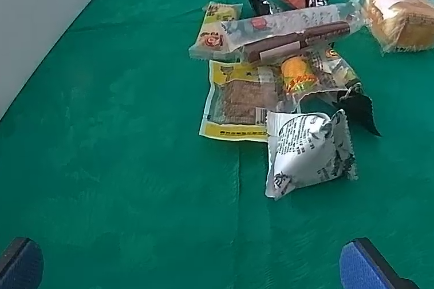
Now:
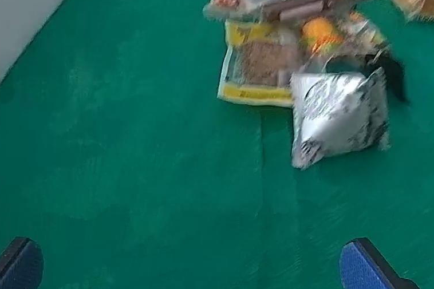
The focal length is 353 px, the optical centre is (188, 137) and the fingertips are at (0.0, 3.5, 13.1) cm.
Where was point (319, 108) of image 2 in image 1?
[289, 144]
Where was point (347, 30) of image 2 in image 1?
[322, 67]
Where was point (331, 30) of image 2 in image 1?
[306, 69]
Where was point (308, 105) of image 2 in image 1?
[280, 142]
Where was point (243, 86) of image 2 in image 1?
[222, 125]
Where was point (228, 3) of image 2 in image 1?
[212, 43]
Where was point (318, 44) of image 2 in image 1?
[293, 84]
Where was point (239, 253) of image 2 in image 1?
[216, 275]
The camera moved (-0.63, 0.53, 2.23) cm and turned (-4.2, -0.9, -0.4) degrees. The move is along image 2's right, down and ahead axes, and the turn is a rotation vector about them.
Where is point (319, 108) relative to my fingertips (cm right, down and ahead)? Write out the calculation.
Match in image 1: (289, 144)
Lens distortion: too large to triangulate
Depth by eye ≈ 16.8 cm
Right of the camera ≈ 6.6 cm
Down from the camera ≈ -1.5 cm
Offset = (right, down, depth) − fingertips = (6.6, -1.5, 16.8) − (0.0, 3.5, 13.1) = (6.6, -5.0, 3.7) cm
Between the fingers? no
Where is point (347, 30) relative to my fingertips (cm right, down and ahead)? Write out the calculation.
Match in image 1: (322, 67)
Lens distortion: too large to triangulate
Depth by eye ≈ 21.4 cm
Right of the camera ≈ 10.8 cm
Down from the camera ≈ -7.3 cm
Offset = (right, down, depth) − fingertips = (10.8, -7.3, 21.4) − (0.0, 3.5, 13.1) = (10.8, -10.8, 8.3) cm
Between the fingers? no
